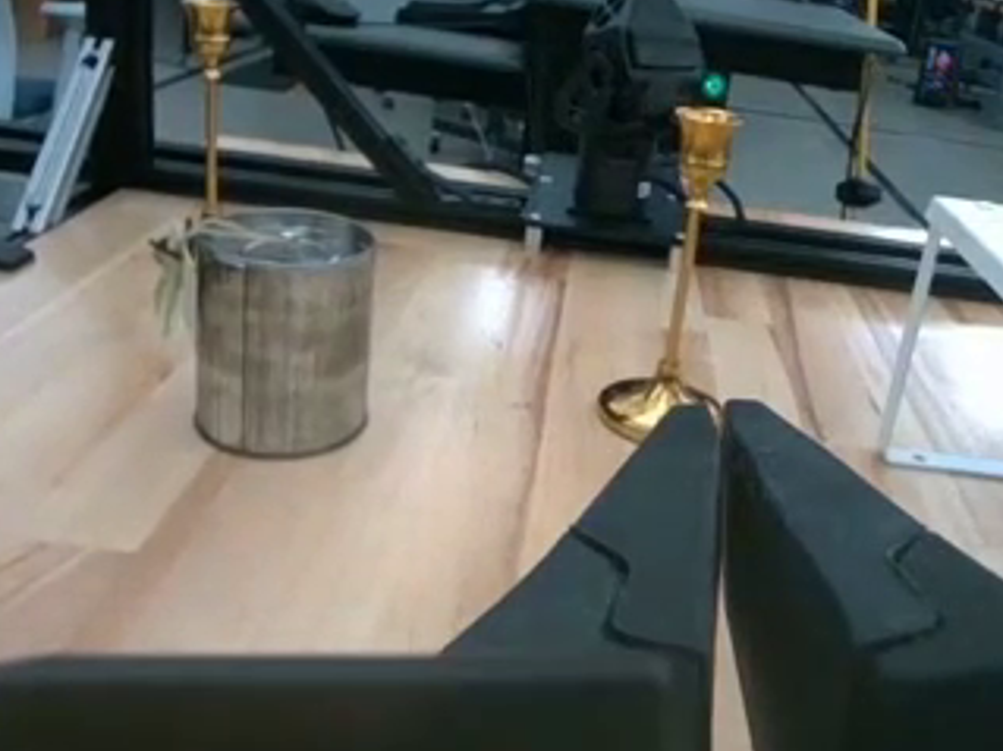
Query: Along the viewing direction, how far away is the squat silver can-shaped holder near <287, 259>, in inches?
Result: 16.8 inches
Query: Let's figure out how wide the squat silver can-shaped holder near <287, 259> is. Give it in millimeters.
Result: 70 millimeters
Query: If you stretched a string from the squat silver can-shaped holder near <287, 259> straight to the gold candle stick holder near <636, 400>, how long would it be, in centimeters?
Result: 19.3 centimeters
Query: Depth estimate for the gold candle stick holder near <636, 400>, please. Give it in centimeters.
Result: 53.1 centimeters
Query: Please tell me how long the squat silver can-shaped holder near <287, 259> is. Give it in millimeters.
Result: 107 millimeters
